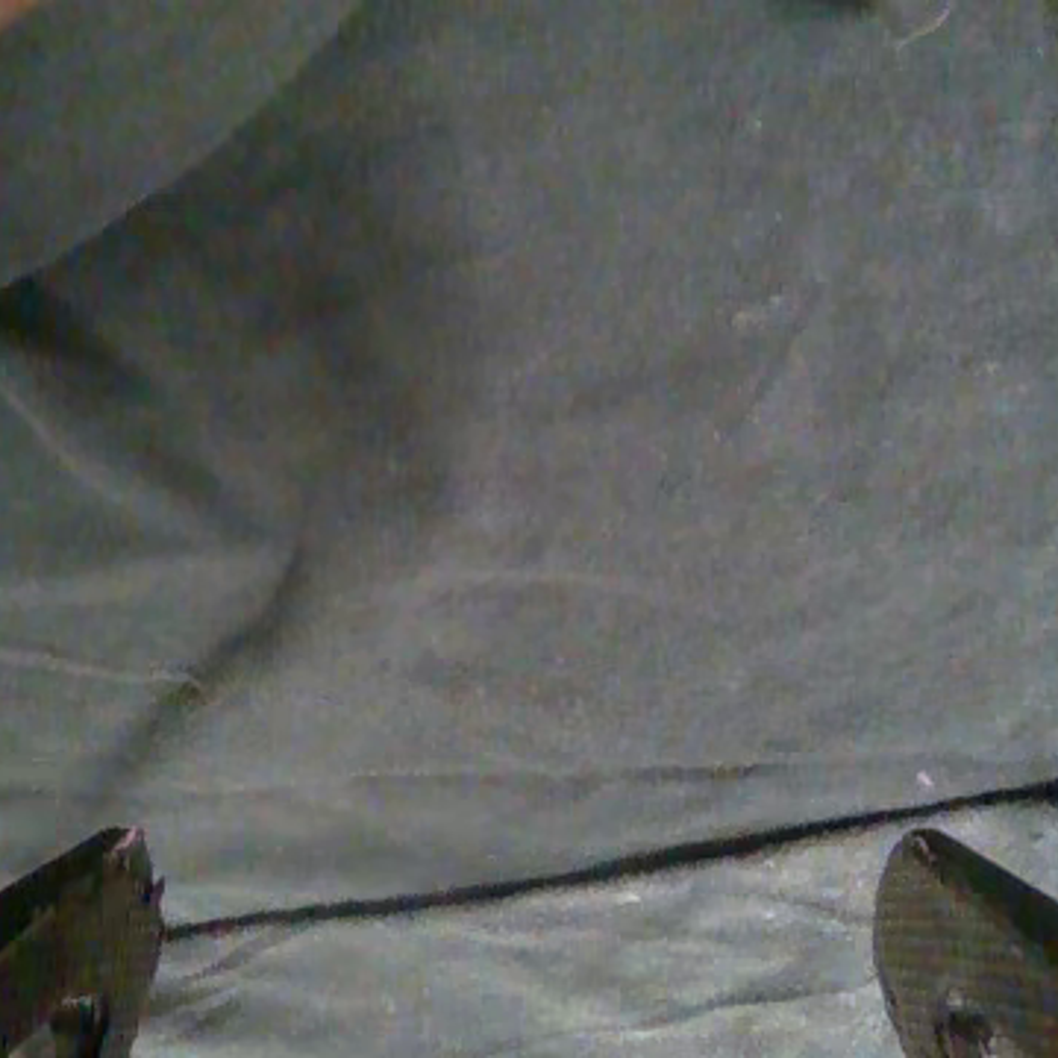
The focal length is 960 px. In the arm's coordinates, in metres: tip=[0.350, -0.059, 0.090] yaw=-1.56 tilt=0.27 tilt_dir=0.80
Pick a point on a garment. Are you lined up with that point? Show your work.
Garment: pixel (615, 483)
Spot straight below the gripper: (616, 583)
Offset right in the image ≈ -0.001 m
Offset up in the image ≈ 0.021 m
Image right, in the arm's axes = (cos(yaw), sin(yaw)) = (cos(-1.56), sin(-1.56)) = (0.011, -1.000)
Image up, in the arm's axes = (-sin(yaw), cos(yaw)) = (1.000, 0.011)
Move = offset right × image right + offset up × image up = -0.001 × (0.011, -1.000) + 0.021 × (1.000, 0.011) = (0.021, 0.001) m
New position = tip + move = (0.350, -0.059) + (0.021, 0.001) = (0.371, -0.058) m
Distance to move = √(0.021² + 0.001²) = 0.021 m
Lined up (within 0.02 m)? 0.021 ≥ 0.02, so no
